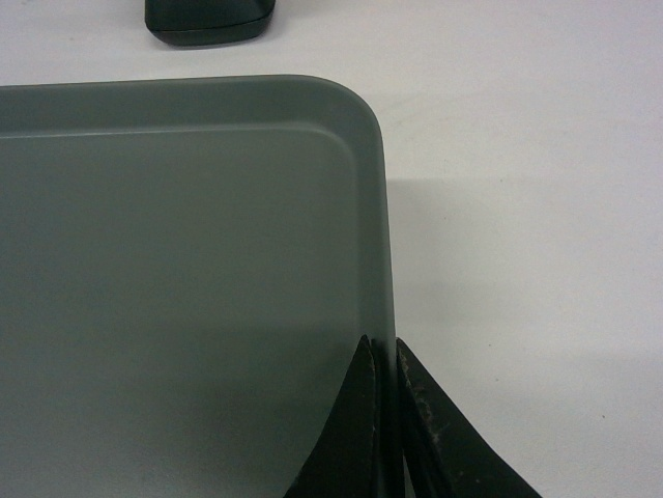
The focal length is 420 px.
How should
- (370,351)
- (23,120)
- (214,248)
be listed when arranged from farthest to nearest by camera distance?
(23,120) → (214,248) → (370,351)

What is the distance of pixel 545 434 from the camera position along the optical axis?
0.467ft

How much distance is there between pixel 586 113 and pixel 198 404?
0.257 metres

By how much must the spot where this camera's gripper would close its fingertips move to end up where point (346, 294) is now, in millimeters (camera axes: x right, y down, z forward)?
(-7, -12, 16)

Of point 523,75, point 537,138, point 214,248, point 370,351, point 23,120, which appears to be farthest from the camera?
point 523,75

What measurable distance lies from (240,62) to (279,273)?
9.12 inches

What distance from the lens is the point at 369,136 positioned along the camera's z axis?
0.135 meters

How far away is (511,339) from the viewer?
0.533 feet

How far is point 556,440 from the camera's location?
0.141 metres

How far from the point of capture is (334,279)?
120mm

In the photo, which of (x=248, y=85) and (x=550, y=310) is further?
(x=550, y=310)

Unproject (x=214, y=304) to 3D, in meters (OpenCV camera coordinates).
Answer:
(-0.035, 0.014, 0.117)

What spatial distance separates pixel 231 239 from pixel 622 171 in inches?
7.85

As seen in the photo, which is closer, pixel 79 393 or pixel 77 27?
pixel 79 393

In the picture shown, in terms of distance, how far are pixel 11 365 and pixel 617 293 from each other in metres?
0.214

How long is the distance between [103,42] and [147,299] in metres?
0.287

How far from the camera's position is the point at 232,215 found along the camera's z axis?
0.438ft

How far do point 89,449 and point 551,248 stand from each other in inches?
7.31

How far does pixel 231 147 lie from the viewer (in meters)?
0.148

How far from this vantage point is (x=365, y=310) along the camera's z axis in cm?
11.2

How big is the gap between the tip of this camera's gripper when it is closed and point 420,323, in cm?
6.5

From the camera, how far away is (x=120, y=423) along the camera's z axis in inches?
3.93

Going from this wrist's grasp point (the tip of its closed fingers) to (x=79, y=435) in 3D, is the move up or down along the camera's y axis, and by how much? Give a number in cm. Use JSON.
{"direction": "down", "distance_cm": 2.1}

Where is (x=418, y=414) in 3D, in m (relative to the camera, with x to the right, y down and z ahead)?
(0.014, 0.028, 0.074)

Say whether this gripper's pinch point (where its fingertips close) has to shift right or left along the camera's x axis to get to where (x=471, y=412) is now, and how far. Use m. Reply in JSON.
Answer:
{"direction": "right", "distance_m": 0.036}

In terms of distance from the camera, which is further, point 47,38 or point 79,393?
point 47,38

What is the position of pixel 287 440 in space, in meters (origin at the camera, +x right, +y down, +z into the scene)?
(-0.013, 0.044, 0.098)
